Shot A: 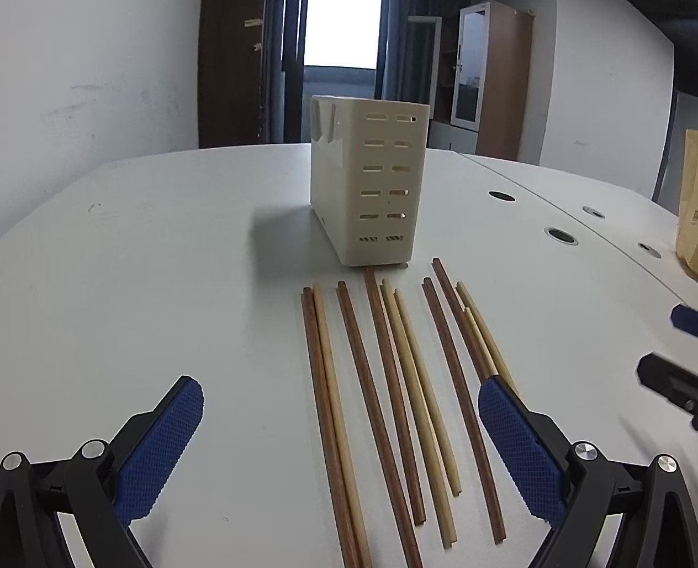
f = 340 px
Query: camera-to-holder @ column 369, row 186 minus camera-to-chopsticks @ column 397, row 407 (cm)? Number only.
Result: 9.4
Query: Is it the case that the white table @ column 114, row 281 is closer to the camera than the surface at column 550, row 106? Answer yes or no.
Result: yes
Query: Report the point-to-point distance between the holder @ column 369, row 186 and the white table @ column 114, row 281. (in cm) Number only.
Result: 25.9
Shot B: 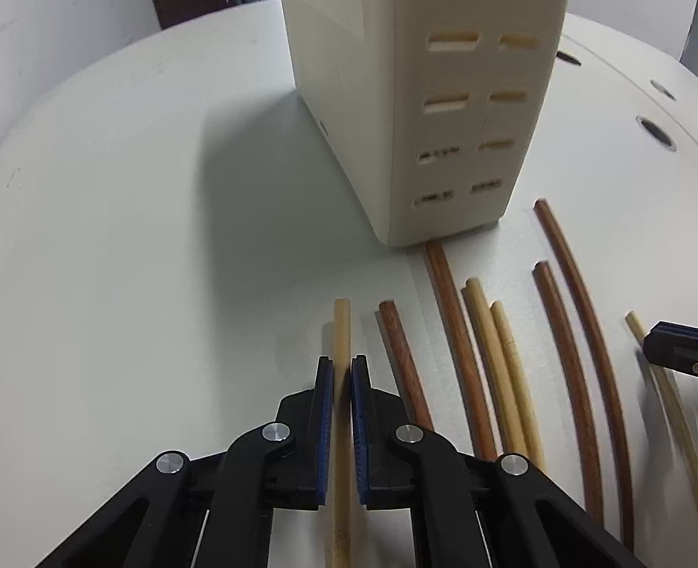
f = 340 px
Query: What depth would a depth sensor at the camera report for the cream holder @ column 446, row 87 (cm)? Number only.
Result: 9.3
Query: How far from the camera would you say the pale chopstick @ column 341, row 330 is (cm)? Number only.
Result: 13.9
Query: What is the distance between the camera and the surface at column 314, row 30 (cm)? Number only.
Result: 13.7
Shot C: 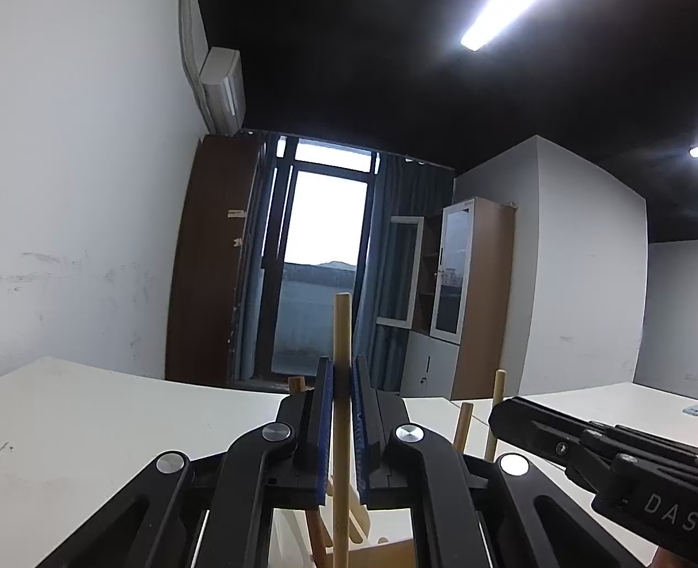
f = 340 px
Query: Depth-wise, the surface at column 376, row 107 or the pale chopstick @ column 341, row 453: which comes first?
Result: pale chopstick @ column 341, row 453
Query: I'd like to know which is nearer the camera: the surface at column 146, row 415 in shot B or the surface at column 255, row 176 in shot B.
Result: surface at column 146, row 415 in shot B
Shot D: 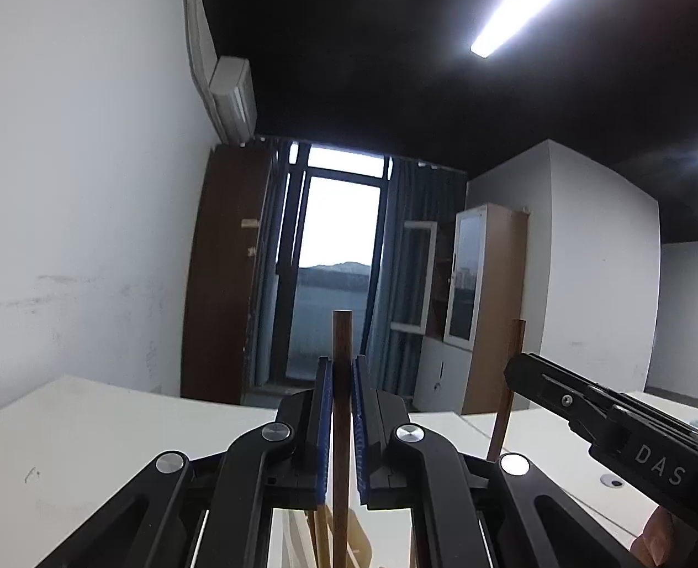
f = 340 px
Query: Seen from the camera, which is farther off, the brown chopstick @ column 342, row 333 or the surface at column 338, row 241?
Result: surface at column 338, row 241
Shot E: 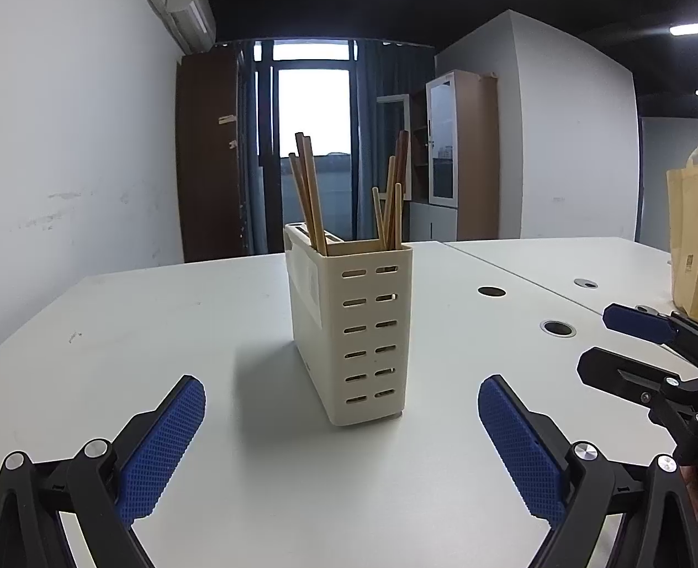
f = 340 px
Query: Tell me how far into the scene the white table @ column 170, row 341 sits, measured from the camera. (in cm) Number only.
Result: 47.4
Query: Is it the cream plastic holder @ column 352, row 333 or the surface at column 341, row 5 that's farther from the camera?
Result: surface at column 341, row 5
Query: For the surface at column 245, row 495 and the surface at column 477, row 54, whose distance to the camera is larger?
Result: surface at column 477, row 54
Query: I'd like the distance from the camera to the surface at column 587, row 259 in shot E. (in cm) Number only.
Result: 93.3
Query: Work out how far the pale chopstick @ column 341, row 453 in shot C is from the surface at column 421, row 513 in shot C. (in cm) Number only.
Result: 5.5
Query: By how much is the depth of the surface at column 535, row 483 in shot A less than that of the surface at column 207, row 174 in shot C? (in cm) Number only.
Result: 202.6
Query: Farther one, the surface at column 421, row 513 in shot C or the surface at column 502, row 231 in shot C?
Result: surface at column 502, row 231 in shot C
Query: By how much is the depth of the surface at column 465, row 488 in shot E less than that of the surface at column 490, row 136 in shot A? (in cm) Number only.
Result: 196.4
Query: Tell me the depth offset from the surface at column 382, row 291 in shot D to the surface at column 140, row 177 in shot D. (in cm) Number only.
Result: -209.8
